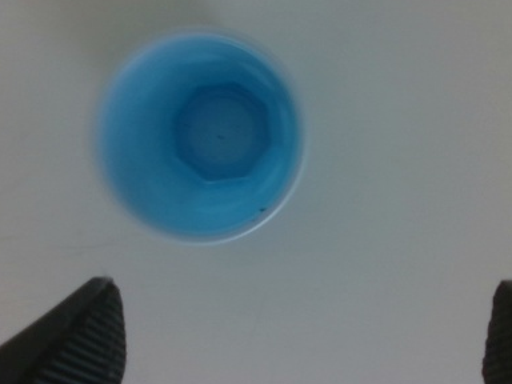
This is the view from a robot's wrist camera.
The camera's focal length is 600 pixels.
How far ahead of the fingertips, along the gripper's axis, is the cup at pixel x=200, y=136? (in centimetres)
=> 16.2 cm more.
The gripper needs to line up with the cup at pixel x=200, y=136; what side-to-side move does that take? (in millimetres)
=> 39 mm left, roughly.
